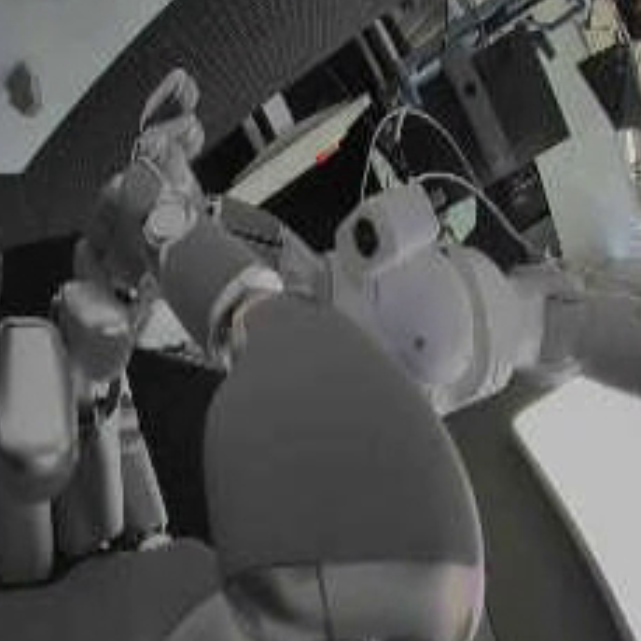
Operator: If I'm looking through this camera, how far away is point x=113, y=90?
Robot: That's 26.0 centimeters.
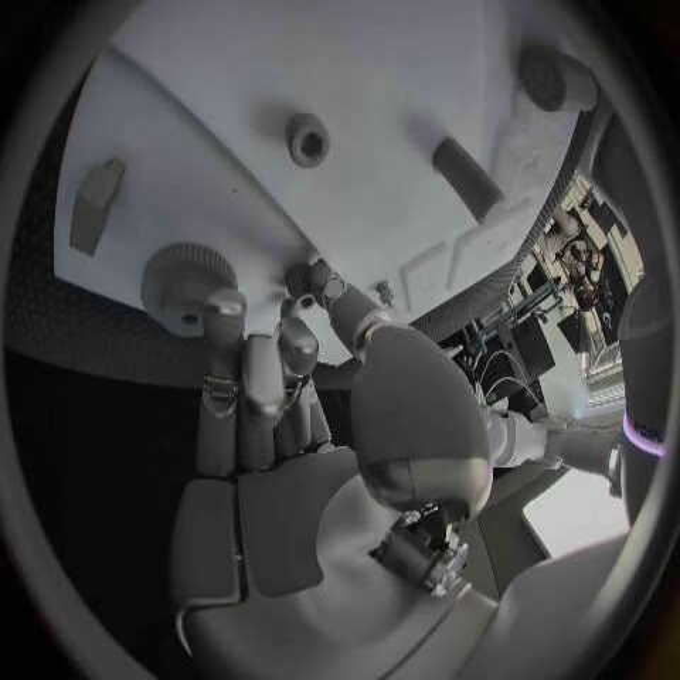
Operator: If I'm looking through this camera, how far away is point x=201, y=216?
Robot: That's 7.1 centimeters.
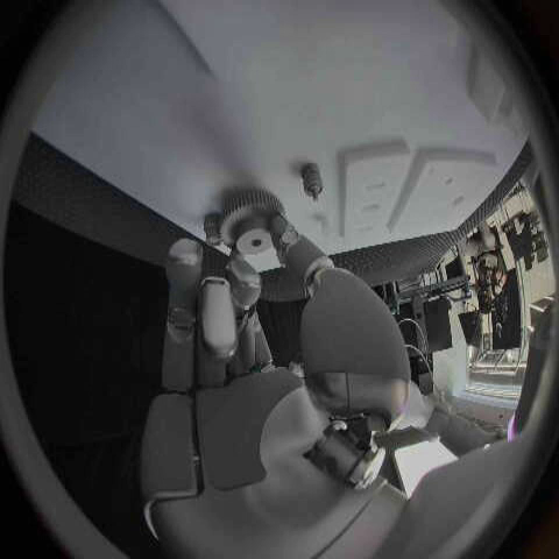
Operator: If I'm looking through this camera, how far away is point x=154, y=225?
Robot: That's 13.9 centimeters.
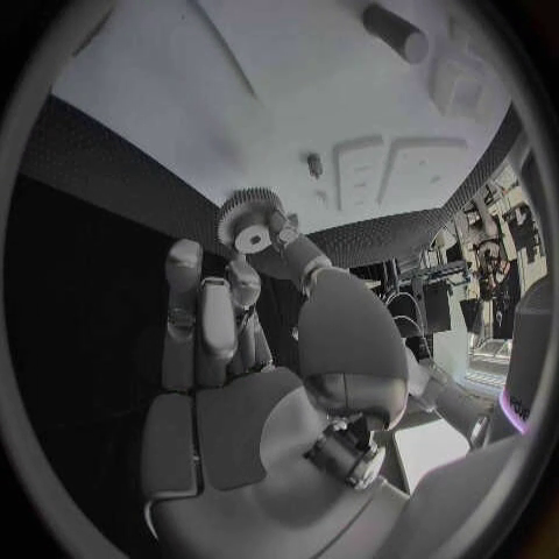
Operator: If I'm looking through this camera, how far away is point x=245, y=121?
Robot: That's 10.2 centimeters.
